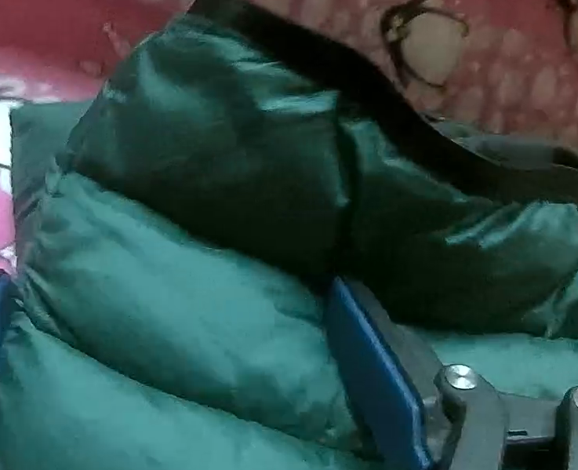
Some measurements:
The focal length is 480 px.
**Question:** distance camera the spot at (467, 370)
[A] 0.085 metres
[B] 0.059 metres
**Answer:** [A]

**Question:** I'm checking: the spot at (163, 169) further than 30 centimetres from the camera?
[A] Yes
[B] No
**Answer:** [B]

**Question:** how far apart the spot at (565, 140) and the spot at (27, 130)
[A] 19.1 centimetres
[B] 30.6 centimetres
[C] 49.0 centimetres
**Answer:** [B]

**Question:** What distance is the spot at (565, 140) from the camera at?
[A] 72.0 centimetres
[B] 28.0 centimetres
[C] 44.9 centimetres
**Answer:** [B]

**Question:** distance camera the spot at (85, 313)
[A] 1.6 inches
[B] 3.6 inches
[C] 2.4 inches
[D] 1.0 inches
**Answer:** [B]

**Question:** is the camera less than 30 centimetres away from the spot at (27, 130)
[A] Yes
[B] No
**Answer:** [A]

